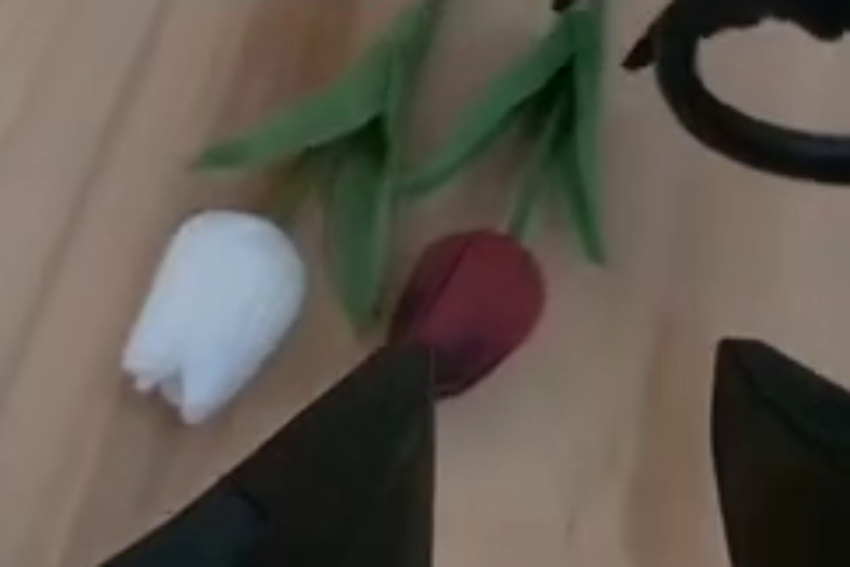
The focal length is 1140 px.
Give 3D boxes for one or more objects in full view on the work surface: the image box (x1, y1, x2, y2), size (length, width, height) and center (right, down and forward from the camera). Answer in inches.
- white tulip: [122, 210, 304, 424]; [1.7, 1.3, 0.8]; [-2.0, 0.3, 10.6] in

